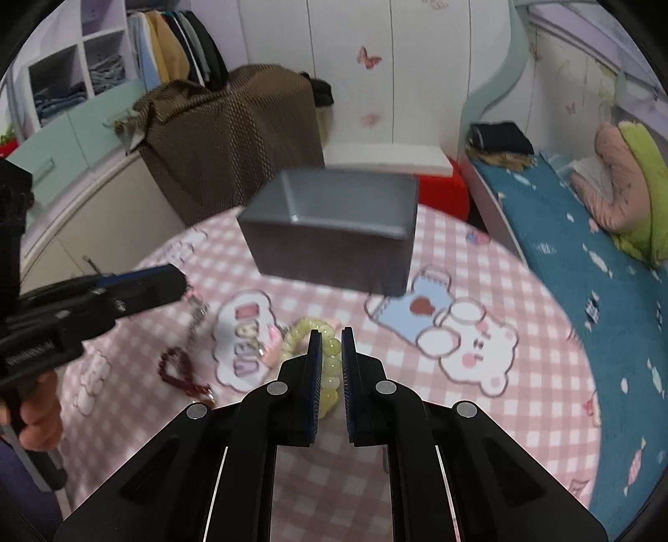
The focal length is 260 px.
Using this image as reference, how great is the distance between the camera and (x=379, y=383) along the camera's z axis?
0.081 metres

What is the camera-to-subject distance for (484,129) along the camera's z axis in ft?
3.028

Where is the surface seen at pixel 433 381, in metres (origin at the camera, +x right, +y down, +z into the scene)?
(0.076, 0.075, 0.163)

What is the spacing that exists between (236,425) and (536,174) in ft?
4.880

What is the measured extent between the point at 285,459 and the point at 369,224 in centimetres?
24.0

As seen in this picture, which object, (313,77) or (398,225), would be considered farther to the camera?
(313,77)

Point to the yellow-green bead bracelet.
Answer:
[330, 367]

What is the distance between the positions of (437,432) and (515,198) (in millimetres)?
1070

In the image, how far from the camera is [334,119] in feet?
4.055

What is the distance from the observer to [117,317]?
0.092 meters

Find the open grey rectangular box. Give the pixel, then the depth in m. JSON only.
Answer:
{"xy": [334, 233], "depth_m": 0.181}

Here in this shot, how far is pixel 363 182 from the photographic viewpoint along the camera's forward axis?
0.789ft

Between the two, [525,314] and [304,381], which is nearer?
[304,381]

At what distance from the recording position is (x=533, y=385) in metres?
0.141

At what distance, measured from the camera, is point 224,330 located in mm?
214

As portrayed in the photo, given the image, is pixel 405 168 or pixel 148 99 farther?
pixel 405 168

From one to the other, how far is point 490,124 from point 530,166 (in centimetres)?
31.0

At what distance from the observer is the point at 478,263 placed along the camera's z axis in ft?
0.752

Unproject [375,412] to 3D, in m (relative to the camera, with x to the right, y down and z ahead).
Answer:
(0.015, 0.043, 0.073)
